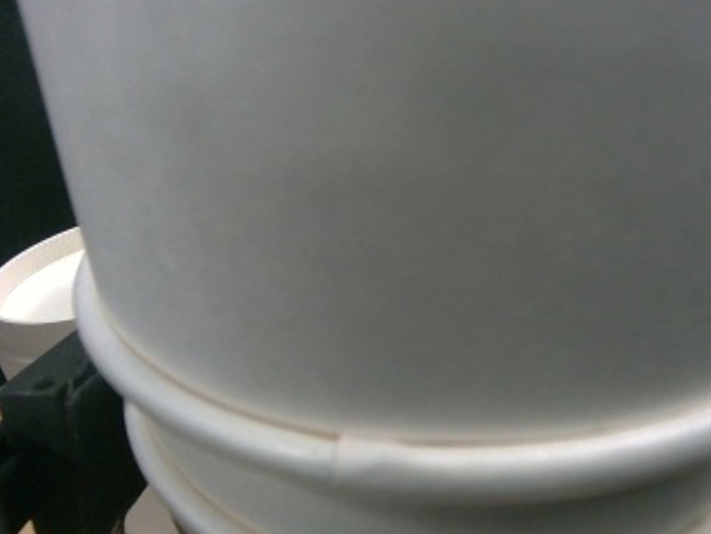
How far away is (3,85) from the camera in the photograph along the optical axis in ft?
3.163

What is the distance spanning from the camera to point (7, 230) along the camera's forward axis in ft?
3.414

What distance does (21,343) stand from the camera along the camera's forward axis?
10.7 cm

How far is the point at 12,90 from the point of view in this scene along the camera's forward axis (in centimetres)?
97.4

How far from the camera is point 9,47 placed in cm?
95.2

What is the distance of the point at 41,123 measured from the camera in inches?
40.18

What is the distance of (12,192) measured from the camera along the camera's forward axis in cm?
102.6
